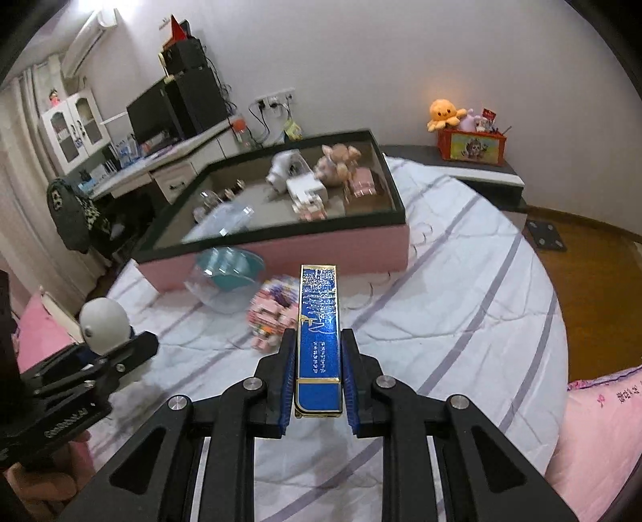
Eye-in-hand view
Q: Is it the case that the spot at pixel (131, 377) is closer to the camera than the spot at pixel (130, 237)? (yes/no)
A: Yes.
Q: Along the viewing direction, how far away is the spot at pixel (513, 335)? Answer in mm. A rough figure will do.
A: About 134 mm.
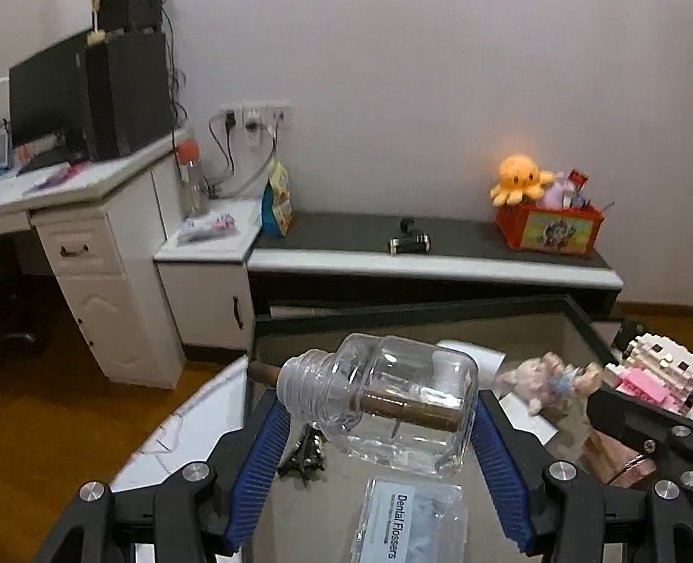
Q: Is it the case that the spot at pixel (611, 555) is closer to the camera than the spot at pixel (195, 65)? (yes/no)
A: Yes.
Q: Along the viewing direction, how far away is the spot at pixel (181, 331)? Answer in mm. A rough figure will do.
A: About 1199 mm.
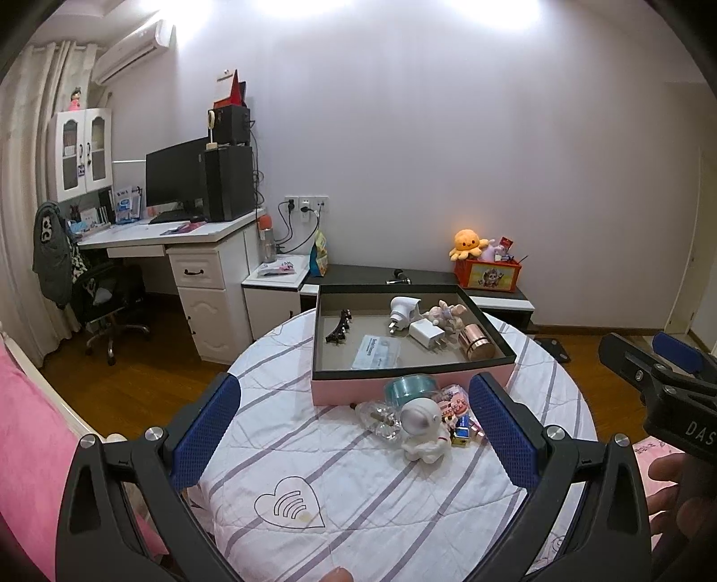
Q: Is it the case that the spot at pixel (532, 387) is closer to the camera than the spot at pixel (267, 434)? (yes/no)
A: No.
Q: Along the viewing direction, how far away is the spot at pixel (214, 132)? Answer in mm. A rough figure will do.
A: About 1043 mm.
